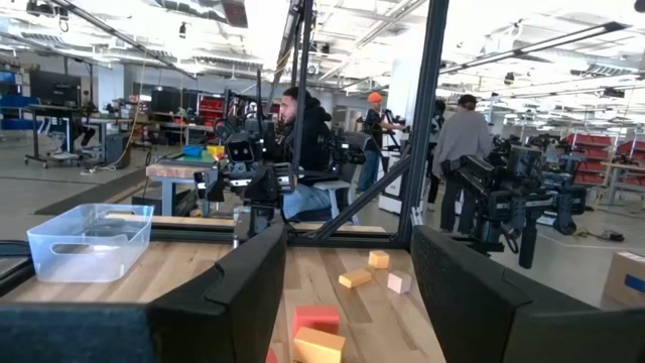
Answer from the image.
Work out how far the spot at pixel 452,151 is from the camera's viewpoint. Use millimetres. roughly 3050 mm
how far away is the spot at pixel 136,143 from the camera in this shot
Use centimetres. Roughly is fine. roughly 477 cm
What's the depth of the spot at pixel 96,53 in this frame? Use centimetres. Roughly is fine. roughly 466 cm
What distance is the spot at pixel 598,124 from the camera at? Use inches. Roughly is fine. roughly 174 in
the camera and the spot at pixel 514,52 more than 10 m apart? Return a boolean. false
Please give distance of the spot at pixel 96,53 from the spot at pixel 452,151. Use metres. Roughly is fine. roughly 5.02 m
